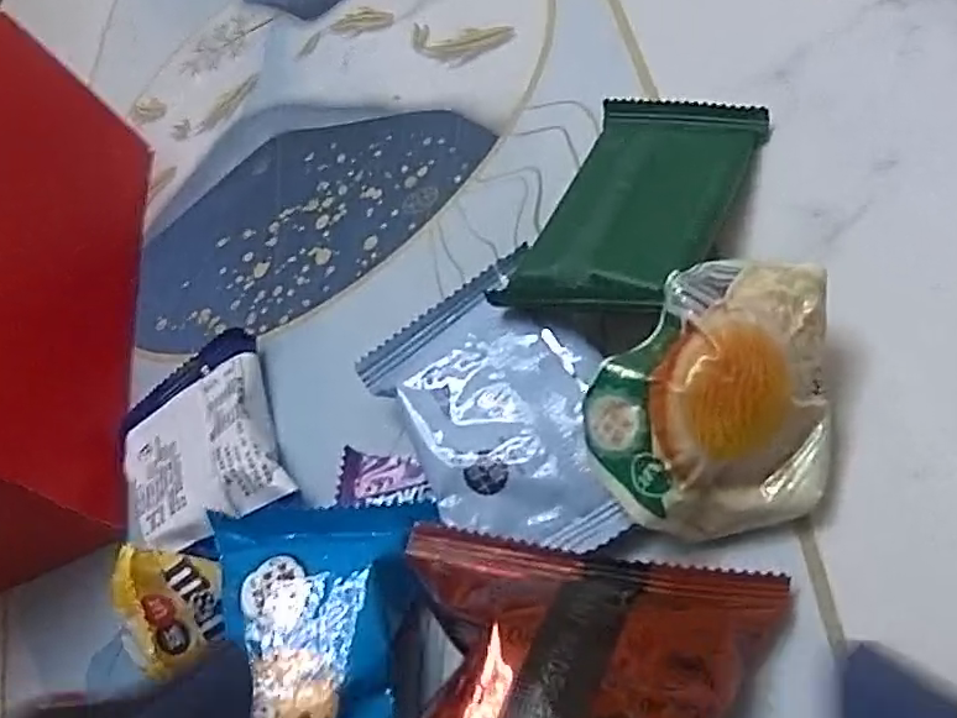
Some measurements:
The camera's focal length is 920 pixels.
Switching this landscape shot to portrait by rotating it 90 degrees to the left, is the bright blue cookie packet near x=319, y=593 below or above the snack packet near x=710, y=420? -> below
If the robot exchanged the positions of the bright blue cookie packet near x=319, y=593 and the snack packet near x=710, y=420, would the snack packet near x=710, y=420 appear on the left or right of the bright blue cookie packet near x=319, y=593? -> left
